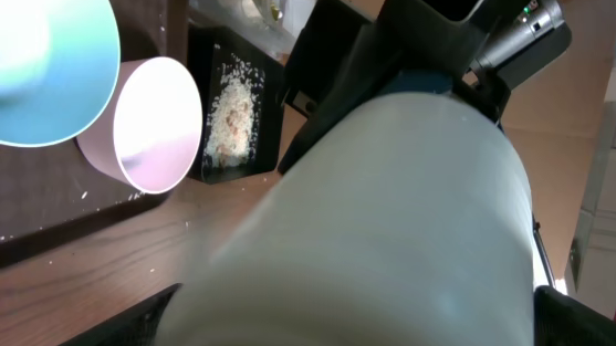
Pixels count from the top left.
fingertip-to-small cup near (x=138, y=144) distance	33.7 centimeters
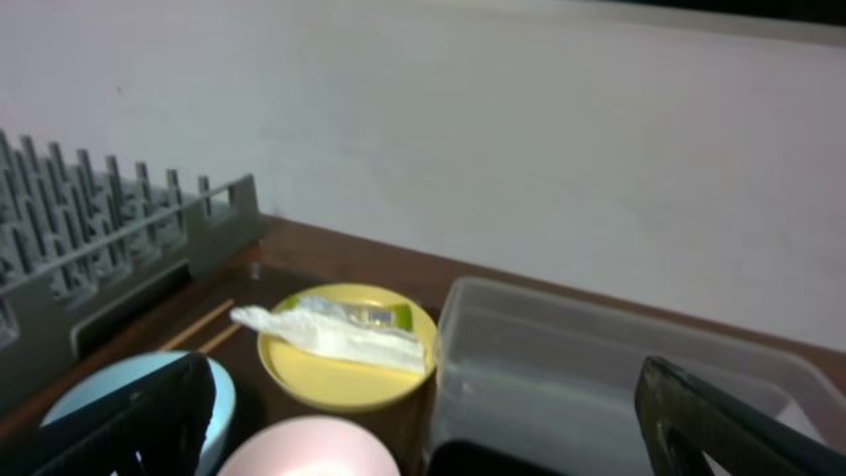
fingertip-to-light blue bowl near (x=130, y=369) distance	34.2 centimeters
